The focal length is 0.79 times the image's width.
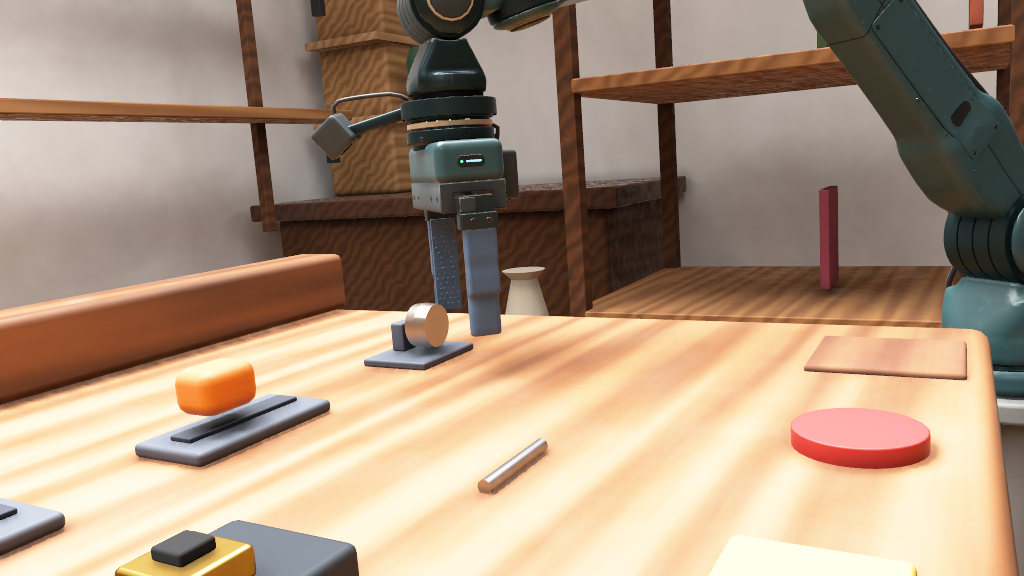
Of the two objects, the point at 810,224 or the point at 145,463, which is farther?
the point at 810,224

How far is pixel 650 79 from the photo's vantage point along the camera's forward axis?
1637 mm

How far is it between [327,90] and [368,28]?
309mm

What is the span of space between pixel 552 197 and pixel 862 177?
1.010 meters

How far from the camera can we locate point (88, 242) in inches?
96.88

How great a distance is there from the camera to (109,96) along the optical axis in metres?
2.516

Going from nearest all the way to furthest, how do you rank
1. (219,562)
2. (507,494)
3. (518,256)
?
(219,562) < (507,494) < (518,256)

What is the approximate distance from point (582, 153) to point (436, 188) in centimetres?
125.0

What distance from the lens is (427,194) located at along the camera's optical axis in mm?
584

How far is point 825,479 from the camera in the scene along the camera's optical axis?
0.345m

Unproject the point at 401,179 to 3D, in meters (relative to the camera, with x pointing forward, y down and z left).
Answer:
(3.168, -0.422, 0.430)

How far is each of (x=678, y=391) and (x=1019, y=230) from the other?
45.1cm

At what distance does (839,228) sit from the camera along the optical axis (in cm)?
261.9

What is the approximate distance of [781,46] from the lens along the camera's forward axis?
8.568 feet

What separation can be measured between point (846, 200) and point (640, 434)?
2423mm

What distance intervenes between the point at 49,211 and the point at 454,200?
7.320 ft

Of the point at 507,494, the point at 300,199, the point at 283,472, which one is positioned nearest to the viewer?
the point at 507,494

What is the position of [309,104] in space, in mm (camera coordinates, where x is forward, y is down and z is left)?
(3286, -741, 818)

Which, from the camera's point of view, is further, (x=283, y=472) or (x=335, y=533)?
(x=283, y=472)

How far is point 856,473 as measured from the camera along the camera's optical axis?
349mm

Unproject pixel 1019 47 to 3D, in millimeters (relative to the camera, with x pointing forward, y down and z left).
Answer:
(1335, -394, -832)

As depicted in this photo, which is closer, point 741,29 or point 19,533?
point 19,533

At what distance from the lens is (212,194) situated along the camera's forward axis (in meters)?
2.866
